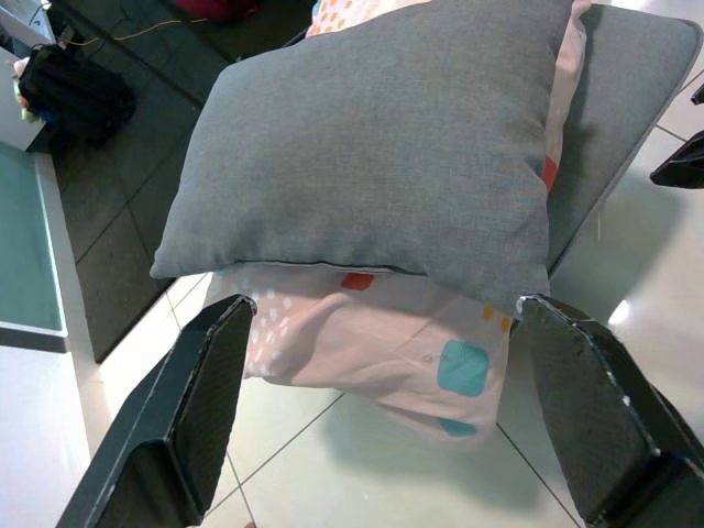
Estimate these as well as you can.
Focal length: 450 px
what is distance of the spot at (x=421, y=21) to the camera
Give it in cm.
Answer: 34.6
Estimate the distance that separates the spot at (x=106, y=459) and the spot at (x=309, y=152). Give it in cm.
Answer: 30.5
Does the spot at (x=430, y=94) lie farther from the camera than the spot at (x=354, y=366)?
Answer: No
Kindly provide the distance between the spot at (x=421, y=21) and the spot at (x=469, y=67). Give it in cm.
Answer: 5.8
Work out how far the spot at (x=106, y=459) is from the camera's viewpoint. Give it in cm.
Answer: 6.4
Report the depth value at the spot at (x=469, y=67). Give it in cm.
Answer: 32.7
